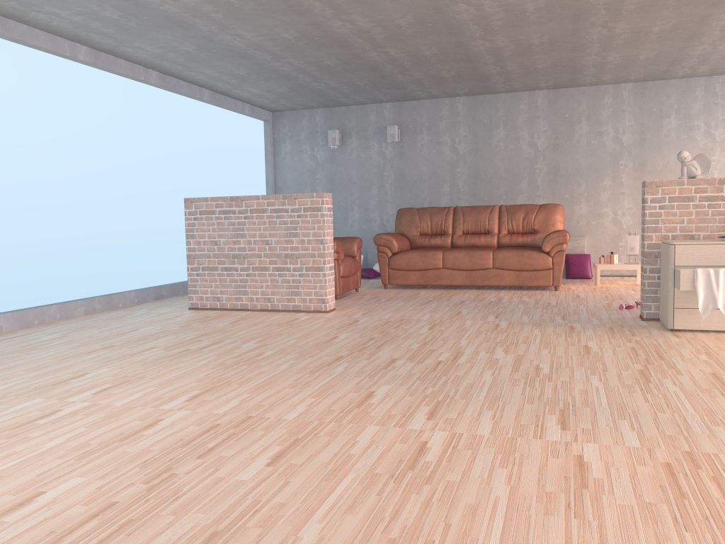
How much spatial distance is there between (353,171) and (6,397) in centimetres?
669

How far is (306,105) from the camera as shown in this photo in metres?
8.97

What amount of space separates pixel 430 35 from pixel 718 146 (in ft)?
14.2

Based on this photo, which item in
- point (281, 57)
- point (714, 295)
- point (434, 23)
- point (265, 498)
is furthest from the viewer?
point (281, 57)

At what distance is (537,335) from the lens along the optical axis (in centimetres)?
428

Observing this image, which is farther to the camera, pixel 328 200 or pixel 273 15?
pixel 328 200

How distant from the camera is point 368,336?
172 inches

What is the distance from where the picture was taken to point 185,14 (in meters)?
4.99

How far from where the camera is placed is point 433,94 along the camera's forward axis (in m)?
8.42

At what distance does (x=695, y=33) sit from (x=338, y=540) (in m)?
6.04

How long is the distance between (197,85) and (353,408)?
592 cm

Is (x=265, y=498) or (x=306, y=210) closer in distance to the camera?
(x=265, y=498)

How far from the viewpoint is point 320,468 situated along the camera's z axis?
6.75 feet

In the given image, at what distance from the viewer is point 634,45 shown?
6214 mm

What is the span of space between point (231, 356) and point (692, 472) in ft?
8.57

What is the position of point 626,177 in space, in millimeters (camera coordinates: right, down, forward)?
(3389, -1215, 8069)

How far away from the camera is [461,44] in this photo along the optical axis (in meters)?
6.02

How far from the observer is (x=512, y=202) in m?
8.53

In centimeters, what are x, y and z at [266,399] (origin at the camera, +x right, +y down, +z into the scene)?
(-44, 58, 287)

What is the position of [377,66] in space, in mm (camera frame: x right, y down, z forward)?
(158, -2231, 6834)

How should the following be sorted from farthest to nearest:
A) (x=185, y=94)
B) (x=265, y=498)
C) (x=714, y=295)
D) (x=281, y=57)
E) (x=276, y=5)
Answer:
(x=185, y=94) → (x=281, y=57) → (x=276, y=5) → (x=714, y=295) → (x=265, y=498)

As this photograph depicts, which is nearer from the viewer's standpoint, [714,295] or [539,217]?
[714,295]

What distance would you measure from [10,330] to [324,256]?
8.52ft
